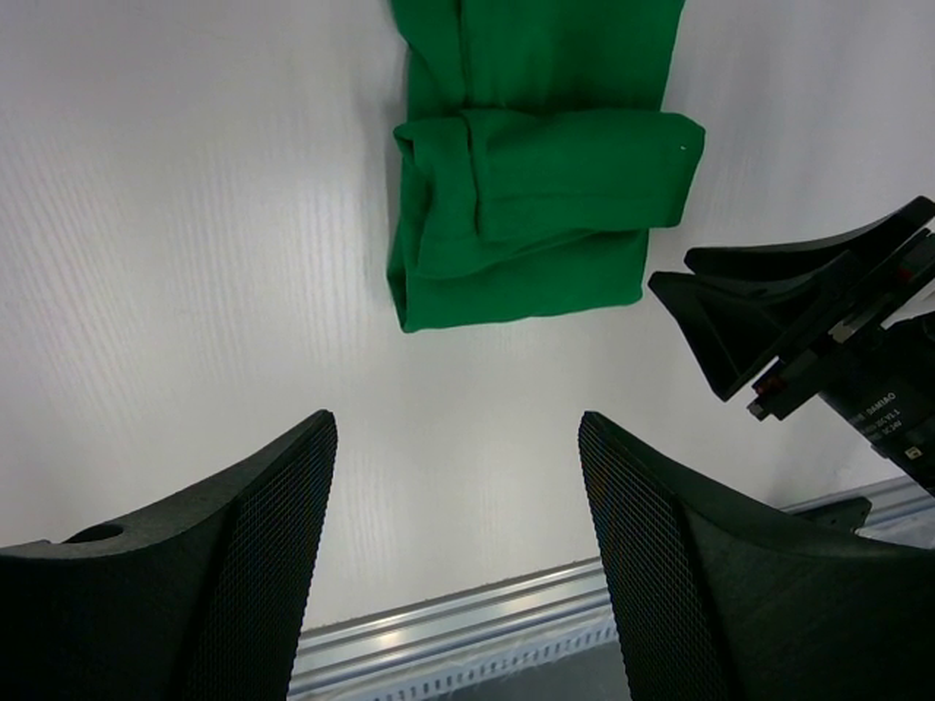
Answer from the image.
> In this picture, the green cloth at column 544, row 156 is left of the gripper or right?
right
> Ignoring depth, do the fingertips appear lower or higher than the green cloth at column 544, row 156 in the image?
lower
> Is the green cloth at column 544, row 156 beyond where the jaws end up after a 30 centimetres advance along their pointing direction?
no
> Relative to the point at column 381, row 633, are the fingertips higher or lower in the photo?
higher
